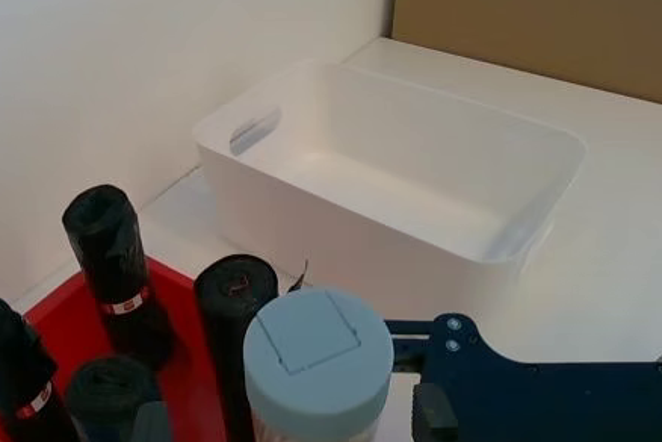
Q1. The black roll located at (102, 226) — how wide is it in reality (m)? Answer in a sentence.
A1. To fit around the black roll located at (102, 226), the fingers should spread 0.040 m.

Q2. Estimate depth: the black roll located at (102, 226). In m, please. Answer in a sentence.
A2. Looking through the camera, the black roll located at (102, 226) is about 0.367 m away.

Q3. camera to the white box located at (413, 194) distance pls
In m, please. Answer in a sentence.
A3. The z-distance from the camera to the white box located at (413, 194) is 0.624 m.

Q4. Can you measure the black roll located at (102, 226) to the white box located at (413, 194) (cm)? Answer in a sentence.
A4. The straight-line distance between the black roll located at (102, 226) and the white box located at (413, 194) is 36.4 cm.

